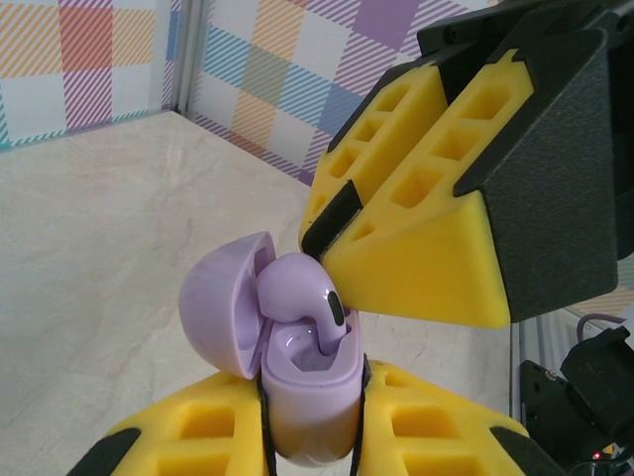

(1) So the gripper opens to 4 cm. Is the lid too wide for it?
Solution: no
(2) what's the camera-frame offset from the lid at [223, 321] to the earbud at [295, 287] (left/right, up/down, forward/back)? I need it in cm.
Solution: 1.2 cm to the right, 0.4 cm up and 1.3 cm forward
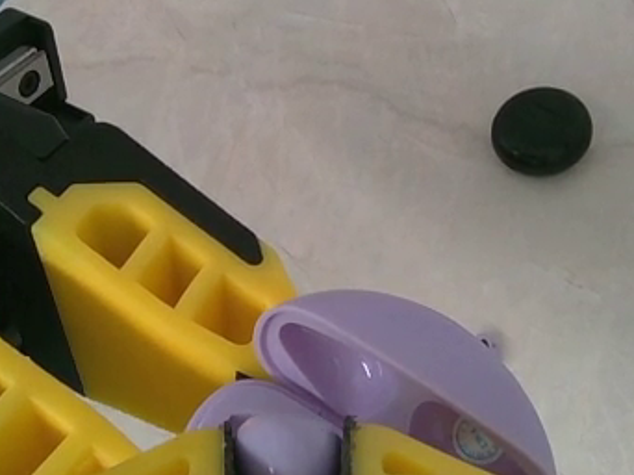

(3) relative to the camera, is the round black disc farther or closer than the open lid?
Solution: farther
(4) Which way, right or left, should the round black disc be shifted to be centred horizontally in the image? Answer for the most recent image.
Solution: left
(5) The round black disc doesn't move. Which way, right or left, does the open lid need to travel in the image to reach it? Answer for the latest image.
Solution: right
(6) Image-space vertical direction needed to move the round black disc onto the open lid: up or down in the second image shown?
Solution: down
